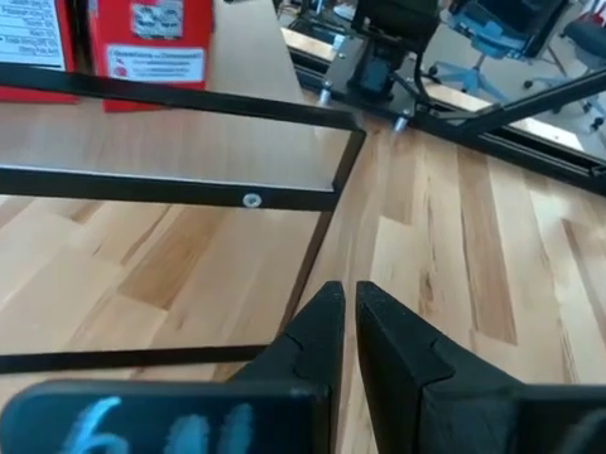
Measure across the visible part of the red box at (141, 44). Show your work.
True span ≈ 4.3 cm
Endpoints: (92, 44), (208, 44)
Span in the image = 208 − 92 = 116 px
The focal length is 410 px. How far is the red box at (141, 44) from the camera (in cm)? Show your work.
Depth = focal length × true span ÷ span in the image = 410 × 4.3 ÷ 116 = 15.2 cm
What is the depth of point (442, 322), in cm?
33.2
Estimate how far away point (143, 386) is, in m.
0.034
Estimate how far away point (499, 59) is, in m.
2.852
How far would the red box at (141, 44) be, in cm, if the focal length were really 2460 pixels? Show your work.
Depth = focal length × true span ÷ span in the image = 2460 × 4.3 ÷ 116 = 91.2 cm
